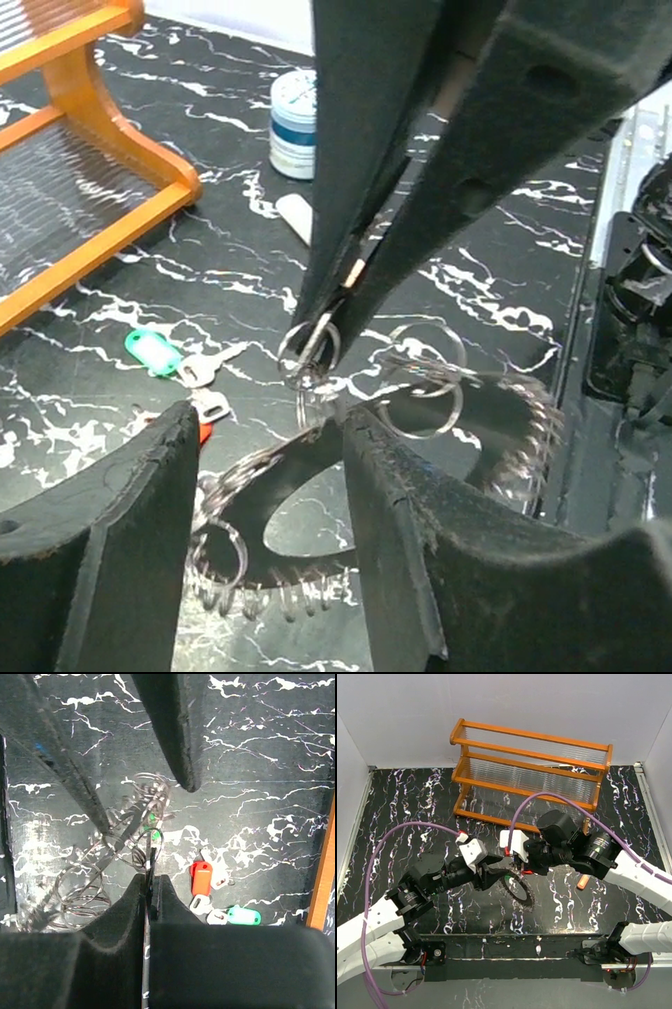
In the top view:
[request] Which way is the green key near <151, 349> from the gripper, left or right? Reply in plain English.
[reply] Left!
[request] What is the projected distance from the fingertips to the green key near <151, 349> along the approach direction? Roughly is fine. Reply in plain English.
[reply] Looks like 19 cm.
